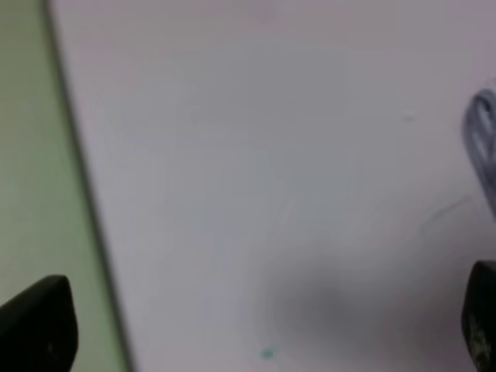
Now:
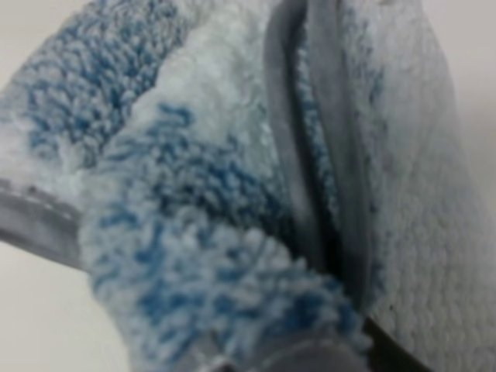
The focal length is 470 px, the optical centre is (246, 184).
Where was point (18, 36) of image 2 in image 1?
[184, 52]
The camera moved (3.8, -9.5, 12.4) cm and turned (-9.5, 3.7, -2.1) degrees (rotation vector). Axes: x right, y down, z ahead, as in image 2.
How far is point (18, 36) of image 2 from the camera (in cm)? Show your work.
Same point in image 1: (184, 52)
Lens distortion: small
With the camera's turn undone = (184, 52) rotated by (9.5, -3.7, 2.1) degrees = (154, -42)
Shift in x = 154 - 18 = 136 px
Pixels from centre = 154 - 246 = -92 px
Depth = (focal length * move right - pixels from centre * move ahead) / shift = (470 * 3.8 - (-92) * 12.4) / 136 = (1786 - (-1140.8)) / 136 = 2926.8 / 136 = 21.5 cm
